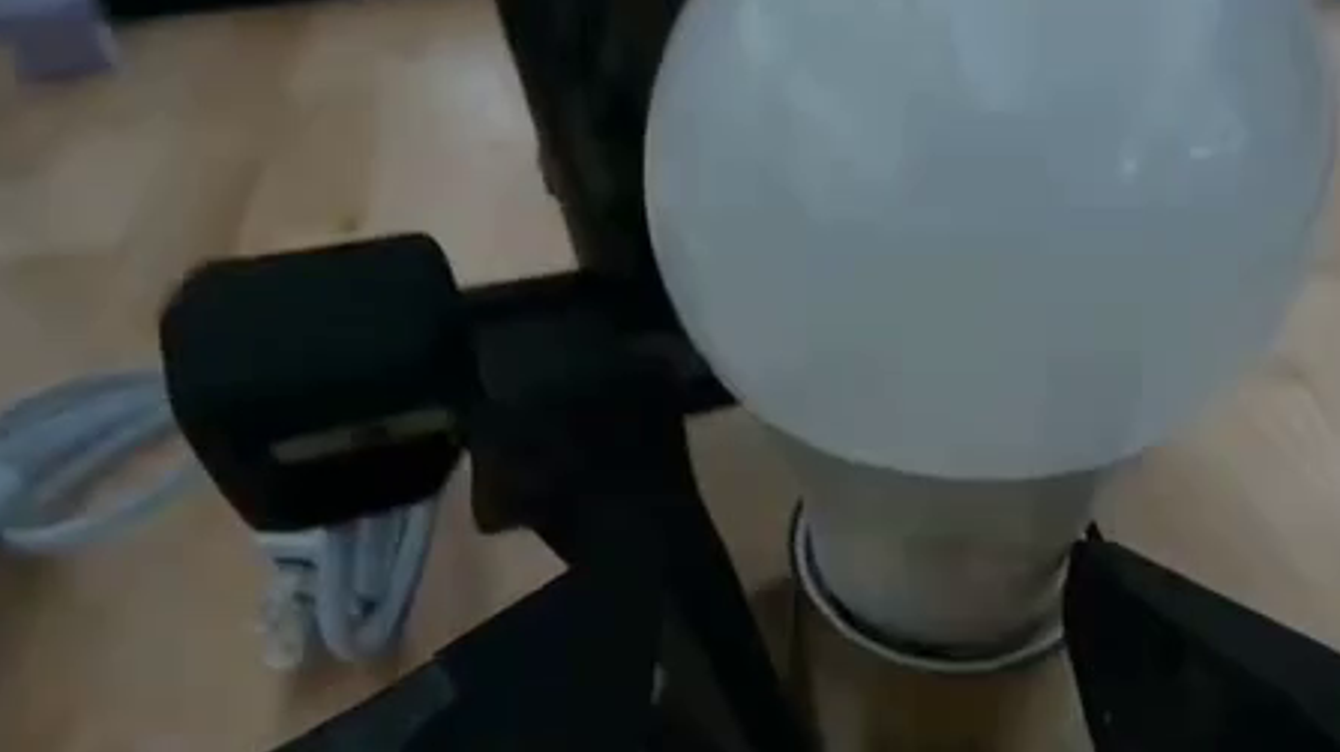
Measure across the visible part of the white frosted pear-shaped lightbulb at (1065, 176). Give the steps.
Real size: about 5.7 cm
Edges: (649, 176), (1326, 176)
Size in the image = 1326 - 649 = 677 px
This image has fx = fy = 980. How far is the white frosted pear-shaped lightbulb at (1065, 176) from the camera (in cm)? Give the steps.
Distance from the camera = focal length * real size / size in the image = 980 * 5.7 / 677 = 8.3 cm
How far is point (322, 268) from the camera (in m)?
0.132
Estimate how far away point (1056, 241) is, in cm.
7.6
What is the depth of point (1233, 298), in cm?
7.8
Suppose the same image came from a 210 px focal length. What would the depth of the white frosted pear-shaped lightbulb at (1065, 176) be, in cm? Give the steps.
Distance from the camera = focal length * real size / size in the image = 210 * 5.7 / 677 = 1.8 cm
